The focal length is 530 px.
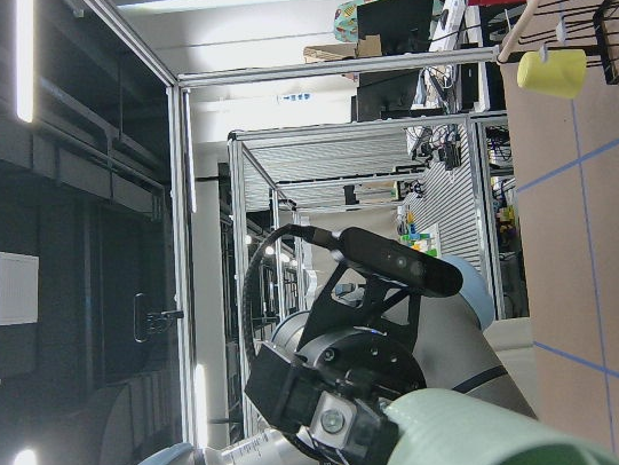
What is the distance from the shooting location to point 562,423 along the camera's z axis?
1228 mm

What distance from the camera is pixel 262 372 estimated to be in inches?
9.66

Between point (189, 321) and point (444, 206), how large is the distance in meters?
1.552

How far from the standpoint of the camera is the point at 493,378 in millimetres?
378

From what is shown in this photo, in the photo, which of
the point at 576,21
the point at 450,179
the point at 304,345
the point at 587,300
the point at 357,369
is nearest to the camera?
the point at 357,369

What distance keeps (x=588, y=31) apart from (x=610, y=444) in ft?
2.512

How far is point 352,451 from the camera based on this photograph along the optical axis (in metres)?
0.190

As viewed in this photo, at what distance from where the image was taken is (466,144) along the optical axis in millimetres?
2088

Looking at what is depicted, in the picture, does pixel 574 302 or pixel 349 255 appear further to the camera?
pixel 574 302

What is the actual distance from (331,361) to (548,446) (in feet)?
0.533

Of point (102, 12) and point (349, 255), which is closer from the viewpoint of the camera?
point (349, 255)

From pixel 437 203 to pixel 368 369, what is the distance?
2.562 m

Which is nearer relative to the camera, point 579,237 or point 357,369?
point 357,369

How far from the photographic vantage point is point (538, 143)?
122.3 centimetres

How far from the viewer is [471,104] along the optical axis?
7.011 feet

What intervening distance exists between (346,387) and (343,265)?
12.7 centimetres

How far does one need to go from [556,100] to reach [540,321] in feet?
1.803

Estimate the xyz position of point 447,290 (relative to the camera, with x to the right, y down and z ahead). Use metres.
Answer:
(0.087, 0.036, 0.331)

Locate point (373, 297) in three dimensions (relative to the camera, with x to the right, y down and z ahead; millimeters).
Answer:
(42, 42, 345)

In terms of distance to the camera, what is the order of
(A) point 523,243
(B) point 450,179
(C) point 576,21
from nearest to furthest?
1. (C) point 576,21
2. (A) point 523,243
3. (B) point 450,179

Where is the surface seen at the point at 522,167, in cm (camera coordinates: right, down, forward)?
(54.8, -16.6, 134.7)

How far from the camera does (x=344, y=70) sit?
1.473 metres

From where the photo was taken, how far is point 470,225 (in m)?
2.105
